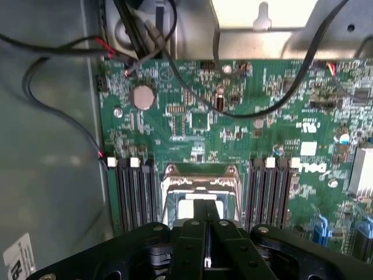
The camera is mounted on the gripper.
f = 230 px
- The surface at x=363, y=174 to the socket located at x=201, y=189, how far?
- It's about 14 centimetres.
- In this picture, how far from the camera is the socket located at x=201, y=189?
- About 21 centimetres from the camera.
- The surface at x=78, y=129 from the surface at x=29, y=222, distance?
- I'd say 7 centimetres.
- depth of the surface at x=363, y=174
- 19 centimetres from the camera.
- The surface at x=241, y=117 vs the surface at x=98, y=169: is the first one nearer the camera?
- Yes
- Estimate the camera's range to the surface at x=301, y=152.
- About 20 centimetres.
